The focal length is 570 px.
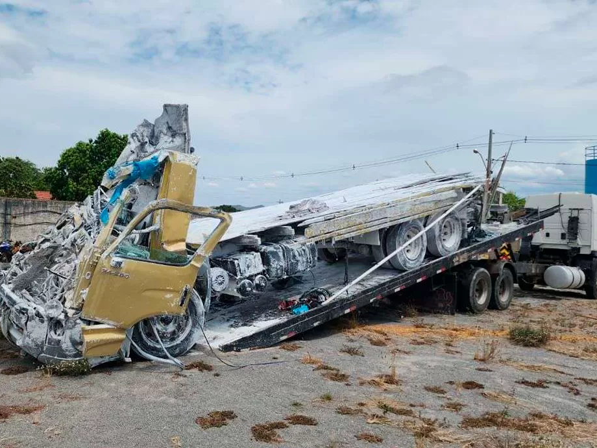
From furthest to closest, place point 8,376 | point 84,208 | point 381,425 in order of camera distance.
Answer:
point 84,208
point 8,376
point 381,425

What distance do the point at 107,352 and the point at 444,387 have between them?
370cm

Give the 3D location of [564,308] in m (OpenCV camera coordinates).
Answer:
(6.30, 2.00, 13.49)

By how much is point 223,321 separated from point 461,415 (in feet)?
12.9

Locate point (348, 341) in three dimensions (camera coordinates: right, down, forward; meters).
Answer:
(0.74, 1.75, 8.48)

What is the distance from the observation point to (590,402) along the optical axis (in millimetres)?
6003

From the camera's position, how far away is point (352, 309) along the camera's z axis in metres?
8.80

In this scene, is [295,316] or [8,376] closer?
[8,376]

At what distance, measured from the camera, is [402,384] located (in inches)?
251

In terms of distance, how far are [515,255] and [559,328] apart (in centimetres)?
375

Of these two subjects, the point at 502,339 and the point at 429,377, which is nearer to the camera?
the point at 429,377

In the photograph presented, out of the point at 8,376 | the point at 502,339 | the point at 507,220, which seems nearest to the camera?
the point at 8,376

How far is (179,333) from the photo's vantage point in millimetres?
6855

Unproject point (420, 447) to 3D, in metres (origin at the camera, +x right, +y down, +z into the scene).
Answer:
(0.95, 1.75, 4.43)

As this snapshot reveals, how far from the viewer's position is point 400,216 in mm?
9766

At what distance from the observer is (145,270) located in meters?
6.12

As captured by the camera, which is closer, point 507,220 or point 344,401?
point 344,401

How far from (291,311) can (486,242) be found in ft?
16.8

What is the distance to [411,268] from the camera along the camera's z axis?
1015 cm

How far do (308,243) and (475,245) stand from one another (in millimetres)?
4436

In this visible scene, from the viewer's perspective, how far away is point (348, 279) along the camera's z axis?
9.77 metres

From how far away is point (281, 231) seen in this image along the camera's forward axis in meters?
8.53

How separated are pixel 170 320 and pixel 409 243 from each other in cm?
454
